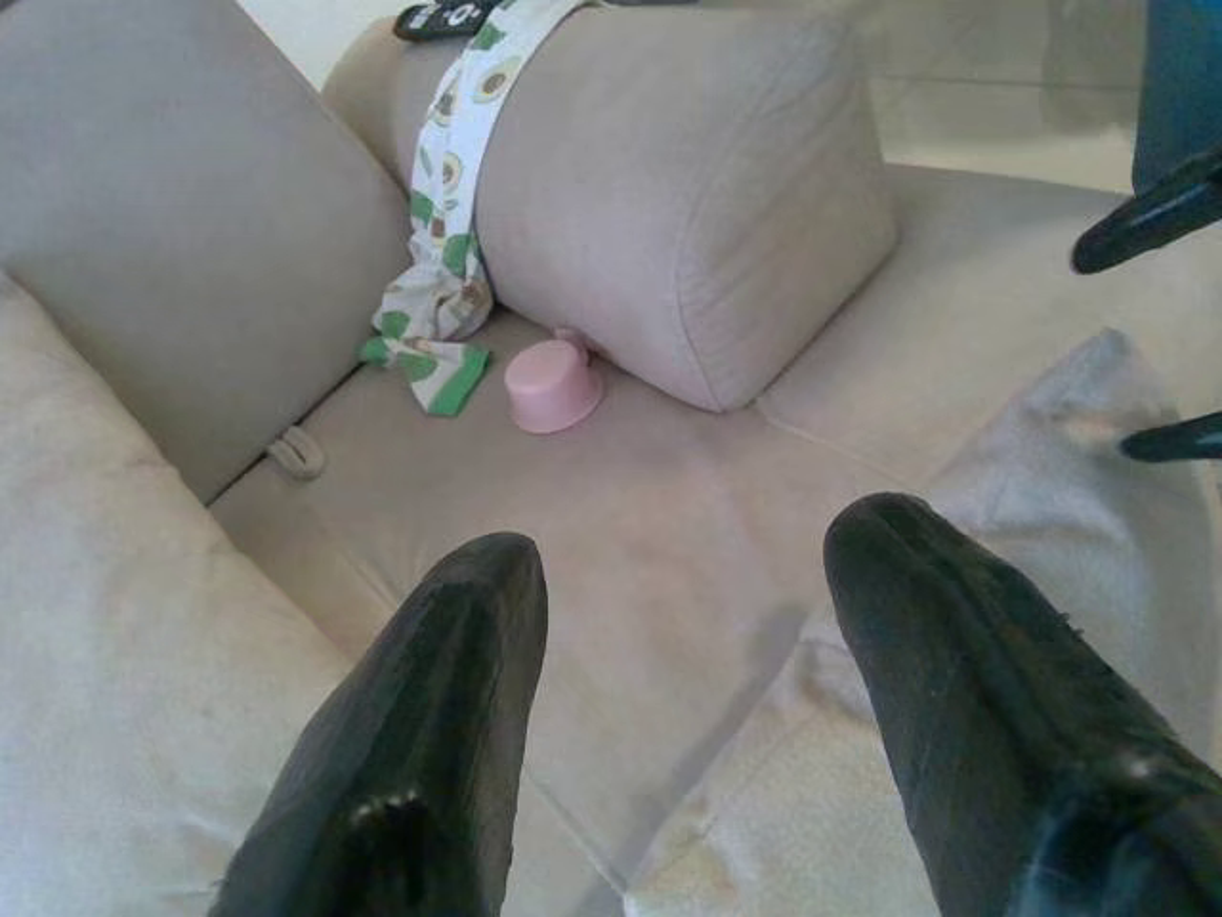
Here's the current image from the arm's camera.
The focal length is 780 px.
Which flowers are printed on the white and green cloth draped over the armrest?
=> The cloth is printed with avocados, not flowers.
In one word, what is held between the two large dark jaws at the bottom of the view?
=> Nothing
Would the pink cup @ x=554, y=386 make it through a 1.9 inches-wide passage?
=> no
Where along the depth axis is the pink cup @ x=554, y=386, counting from the camera? [inches] No need to be exact.
=> 24 inches
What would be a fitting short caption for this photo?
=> Pink cup on a beige sofa
